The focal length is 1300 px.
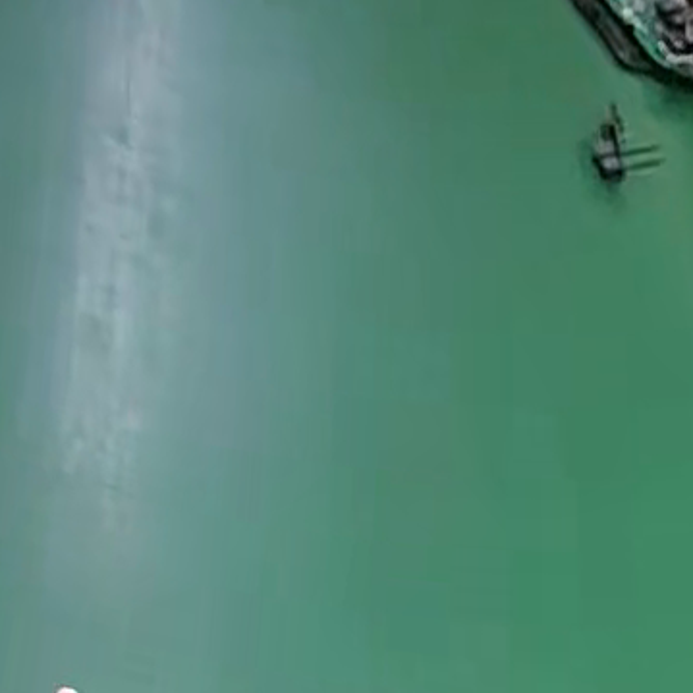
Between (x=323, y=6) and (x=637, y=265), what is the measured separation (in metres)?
0.25

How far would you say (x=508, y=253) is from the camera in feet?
2.56

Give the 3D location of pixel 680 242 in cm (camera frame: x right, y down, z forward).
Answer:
(19.0, -5.9, 74.5)

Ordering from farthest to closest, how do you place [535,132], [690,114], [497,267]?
[497,267]
[535,132]
[690,114]

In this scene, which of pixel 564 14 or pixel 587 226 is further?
pixel 587 226

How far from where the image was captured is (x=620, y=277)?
2.574 feet

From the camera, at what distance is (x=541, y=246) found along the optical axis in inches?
30.56

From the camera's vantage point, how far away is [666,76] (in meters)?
0.63

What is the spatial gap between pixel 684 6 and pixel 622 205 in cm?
12.5

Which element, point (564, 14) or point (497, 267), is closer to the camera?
point (564, 14)

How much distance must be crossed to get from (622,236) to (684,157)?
0.10 m

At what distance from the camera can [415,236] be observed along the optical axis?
2.560ft

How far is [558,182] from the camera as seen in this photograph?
28.90 inches

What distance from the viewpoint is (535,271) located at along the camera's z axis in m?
0.79

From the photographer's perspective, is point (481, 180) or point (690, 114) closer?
point (690, 114)

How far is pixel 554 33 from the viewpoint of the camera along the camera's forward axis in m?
0.67

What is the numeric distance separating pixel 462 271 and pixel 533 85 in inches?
5.57

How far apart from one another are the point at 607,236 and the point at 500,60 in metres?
0.13

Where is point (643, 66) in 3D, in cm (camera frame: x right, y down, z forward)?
(14.3, -13.5, 63.2)

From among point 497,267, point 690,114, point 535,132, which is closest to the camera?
point 690,114

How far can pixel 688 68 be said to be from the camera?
24.61 inches

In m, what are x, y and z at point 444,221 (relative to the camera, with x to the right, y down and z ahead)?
(0.058, -0.074, 0.768)

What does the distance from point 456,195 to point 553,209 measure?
56 millimetres
